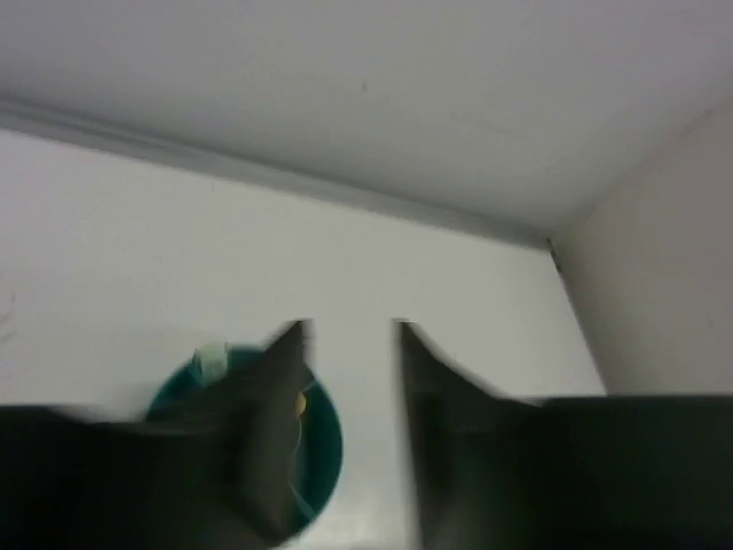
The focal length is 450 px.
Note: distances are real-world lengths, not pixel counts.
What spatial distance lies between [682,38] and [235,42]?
56.7 cm

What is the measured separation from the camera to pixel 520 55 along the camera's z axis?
57.3 cm

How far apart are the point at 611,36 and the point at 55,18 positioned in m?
0.64

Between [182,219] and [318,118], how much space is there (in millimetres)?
240

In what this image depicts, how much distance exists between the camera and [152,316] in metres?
0.42

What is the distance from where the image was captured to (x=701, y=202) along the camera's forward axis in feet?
2.16

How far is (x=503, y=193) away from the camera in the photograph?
31.85 inches

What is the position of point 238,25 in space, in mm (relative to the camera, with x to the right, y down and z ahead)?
(-146, -276, 492)

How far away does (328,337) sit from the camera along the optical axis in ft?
1.64

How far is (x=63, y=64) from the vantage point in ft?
1.64

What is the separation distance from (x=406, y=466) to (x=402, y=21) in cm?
49.3

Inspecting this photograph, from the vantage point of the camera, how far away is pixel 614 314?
0.76 m

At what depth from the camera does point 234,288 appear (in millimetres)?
478

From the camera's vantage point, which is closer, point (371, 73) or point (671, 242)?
point (371, 73)

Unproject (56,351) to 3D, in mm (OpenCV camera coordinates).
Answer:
(-264, 64, 374)

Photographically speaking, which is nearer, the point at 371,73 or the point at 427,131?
the point at 371,73

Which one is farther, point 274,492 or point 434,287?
point 434,287

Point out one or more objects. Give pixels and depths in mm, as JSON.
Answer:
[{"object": "bowl", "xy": [318, 445], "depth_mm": 365}]
